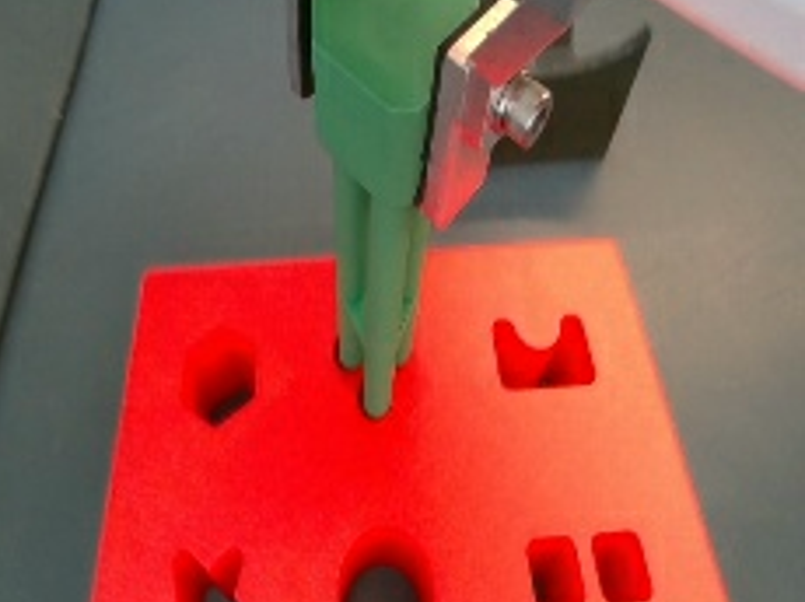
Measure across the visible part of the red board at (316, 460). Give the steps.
Actual size ≈ 22.6 cm
Endpoints: (117, 460), (680, 460)
Size in pixels = 680 - 117 = 563 px
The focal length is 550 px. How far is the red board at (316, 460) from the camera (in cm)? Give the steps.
Distance from the camera = focal length · actual size / size in pixels = 550 · 22.6 / 563 = 22.1 cm
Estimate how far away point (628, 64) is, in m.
0.305
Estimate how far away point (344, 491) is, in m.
0.213
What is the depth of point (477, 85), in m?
0.109
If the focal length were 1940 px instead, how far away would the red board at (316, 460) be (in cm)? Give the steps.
Distance from the camera = focal length · actual size / size in pixels = 1940 · 22.6 / 563 = 77.9 cm
